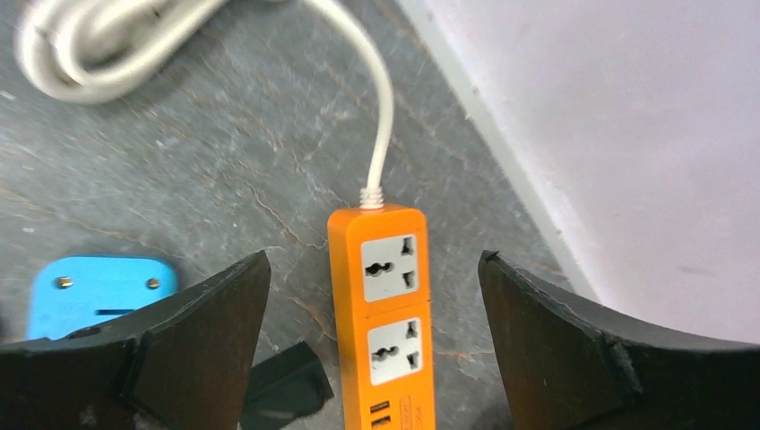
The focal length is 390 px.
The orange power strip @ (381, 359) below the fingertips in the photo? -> Yes.
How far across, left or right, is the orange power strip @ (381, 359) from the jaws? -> 3 millimeters right.
